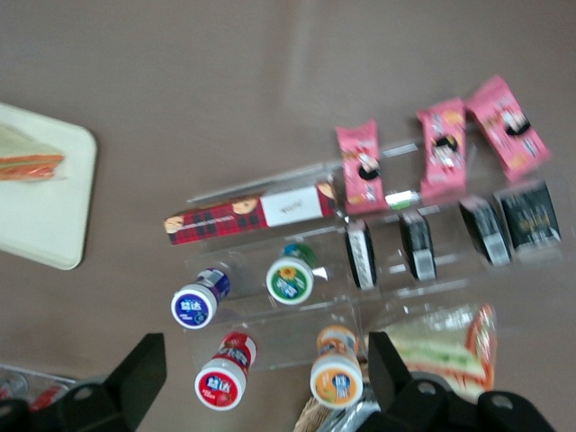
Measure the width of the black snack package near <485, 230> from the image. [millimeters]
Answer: 35 mm.
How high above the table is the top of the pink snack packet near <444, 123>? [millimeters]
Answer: 67 mm.
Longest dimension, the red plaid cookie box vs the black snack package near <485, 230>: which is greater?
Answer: The red plaid cookie box.
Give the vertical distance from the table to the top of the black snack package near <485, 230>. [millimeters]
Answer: 145 mm.
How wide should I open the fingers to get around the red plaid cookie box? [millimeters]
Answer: 42 mm.
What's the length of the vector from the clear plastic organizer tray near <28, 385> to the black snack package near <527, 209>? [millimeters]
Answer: 939 mm.
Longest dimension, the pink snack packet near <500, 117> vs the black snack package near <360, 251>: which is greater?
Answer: The pink snack packet.
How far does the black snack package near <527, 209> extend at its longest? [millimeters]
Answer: 75 mm.
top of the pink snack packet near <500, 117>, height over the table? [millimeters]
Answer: 66 mm.
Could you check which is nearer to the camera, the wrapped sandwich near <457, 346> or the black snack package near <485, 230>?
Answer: The wrapped sandwich.
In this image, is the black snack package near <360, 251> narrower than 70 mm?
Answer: Yes.
